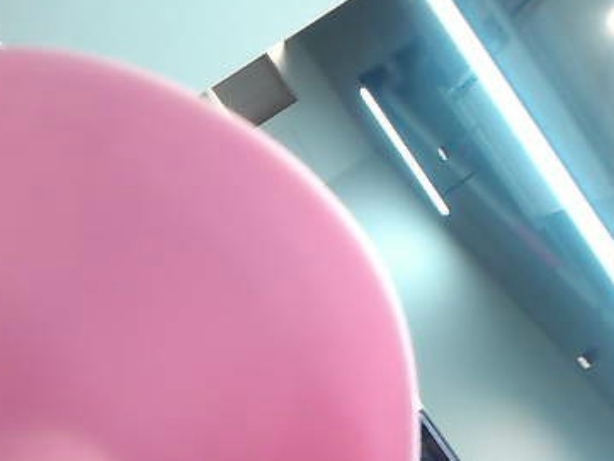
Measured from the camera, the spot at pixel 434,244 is 5.40 metres away.
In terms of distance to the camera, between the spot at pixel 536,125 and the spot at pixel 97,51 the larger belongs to the spot at pixel 536,125.
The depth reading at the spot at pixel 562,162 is 3.74 metres.
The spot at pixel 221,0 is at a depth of 2.06 metres.
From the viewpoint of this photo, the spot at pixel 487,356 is 4.89 metres away.
